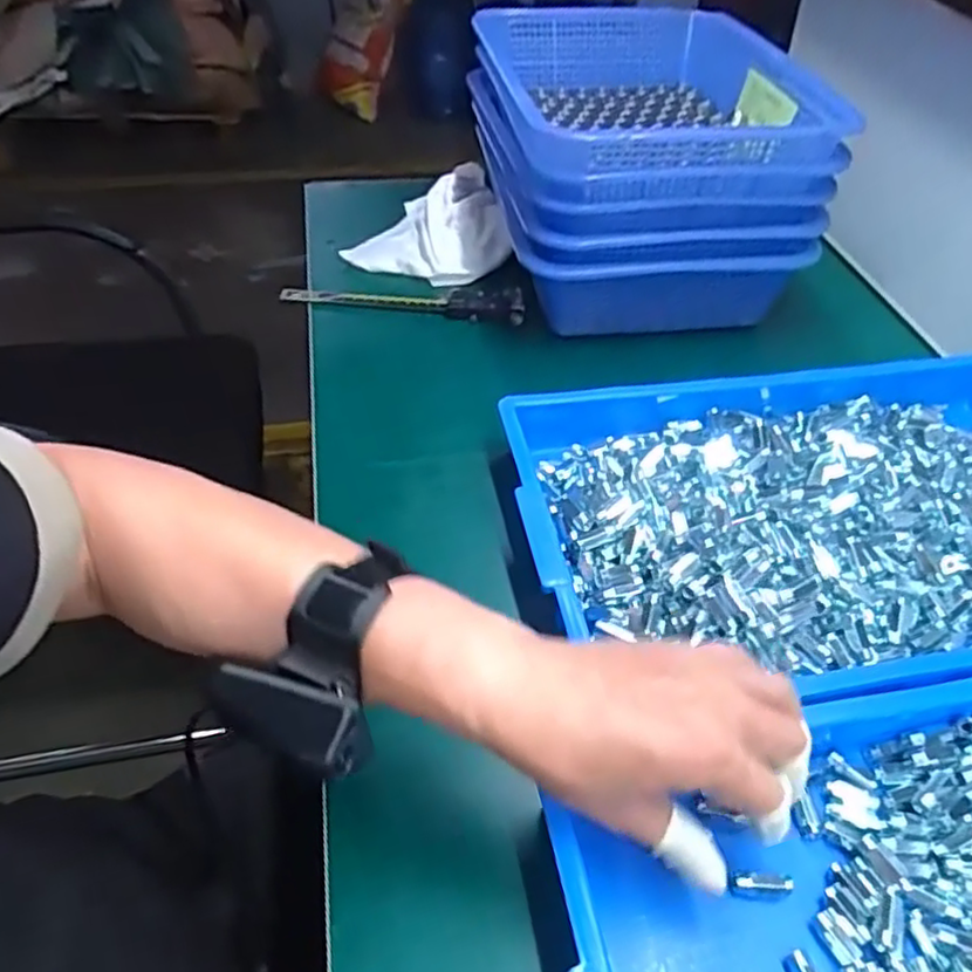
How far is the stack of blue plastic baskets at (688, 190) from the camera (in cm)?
72.9
